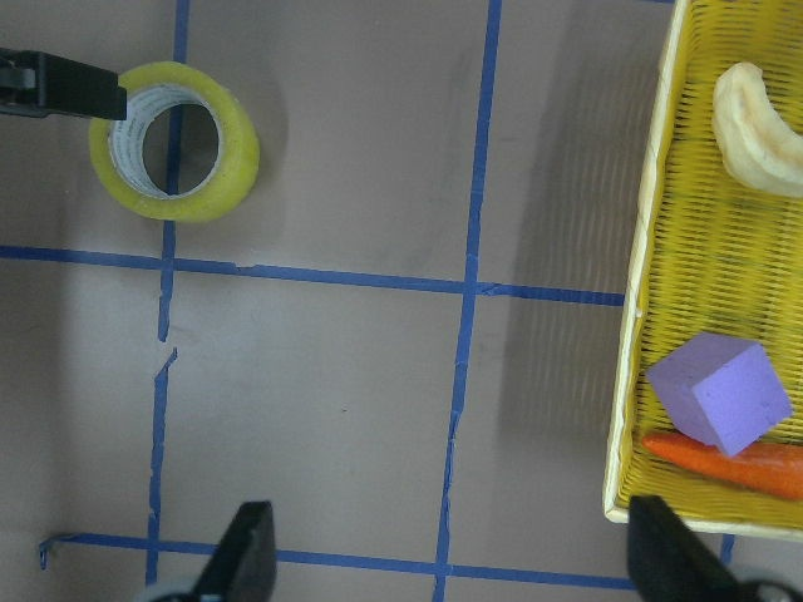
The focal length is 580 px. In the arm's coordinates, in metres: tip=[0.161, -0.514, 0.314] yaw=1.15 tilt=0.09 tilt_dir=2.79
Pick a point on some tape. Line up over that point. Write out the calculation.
Tape: at (157, 87)
Spot straight below the gripper: (423, 363)
Offset right in the image ≈ -0.186 m
Offset up in the image ≈ 0.210 m
Image right, in the arm's axes = (cos(yaw), sin(yaw)) = (cos(1.15), sin(1.15)) = (0.408, 0.913)
Image up, in the arm's axes = (-sin(yaw), cos(yaw)) = (-0.913, 0.408)
Move = offset right * image right + offset up * image up = -0.186 * (0.408, 0.913) + 0.210 * (-0.913, 0.408) = (-0.268, -0.084) m
New position = tip + move = (0.161, -0.514) + (-0.268, -0.084) = (-0.107, -0.598) m
Distance to move = sqrt((-0.268)^2 + (-0.084)^2) = 0.281 m
Lined up already (within 0.02 m)? 0.281 >= 0.02, so no
